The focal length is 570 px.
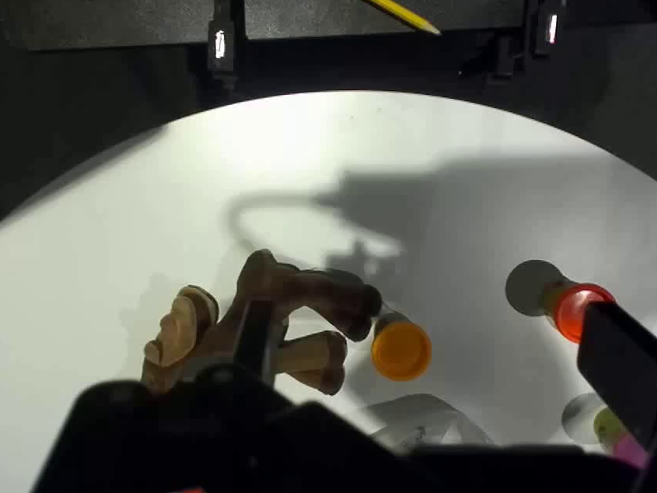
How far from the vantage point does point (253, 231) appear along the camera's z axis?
1.693ft

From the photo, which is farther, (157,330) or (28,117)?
(28,117)

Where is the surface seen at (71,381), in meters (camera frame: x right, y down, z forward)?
(-0.244, 0.128, 0.541)

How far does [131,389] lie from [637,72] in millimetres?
1296

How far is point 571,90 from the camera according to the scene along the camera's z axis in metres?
1.164

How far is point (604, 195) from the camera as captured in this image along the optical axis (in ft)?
1.668

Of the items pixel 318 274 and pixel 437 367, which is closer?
pixel 318 274

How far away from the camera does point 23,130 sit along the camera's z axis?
125.4 centimetres

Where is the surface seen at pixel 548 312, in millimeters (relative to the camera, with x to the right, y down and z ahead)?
(189, 57, 492)

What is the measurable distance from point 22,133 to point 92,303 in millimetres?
911

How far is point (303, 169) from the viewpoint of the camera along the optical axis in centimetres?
50.5

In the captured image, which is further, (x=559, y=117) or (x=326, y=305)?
(x=559, y=117)

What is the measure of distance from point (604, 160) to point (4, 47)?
1.239 metres

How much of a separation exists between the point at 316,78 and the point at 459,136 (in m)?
0.706

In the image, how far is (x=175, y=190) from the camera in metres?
0.509

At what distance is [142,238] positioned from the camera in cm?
51.7

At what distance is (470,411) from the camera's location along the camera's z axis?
546 millimetres

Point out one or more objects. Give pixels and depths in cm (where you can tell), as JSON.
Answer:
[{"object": "orange-lidded tub", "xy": [402, 351], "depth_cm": 47.4}, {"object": "toy moose", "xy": [281, 287], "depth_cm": 47.4}, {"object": "orange-red-lidded tub", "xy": [574, 306]}, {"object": "magenta-lidded tub", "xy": [629, 451]}, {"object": "round white table", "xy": [78, 253], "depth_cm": 51.9}]
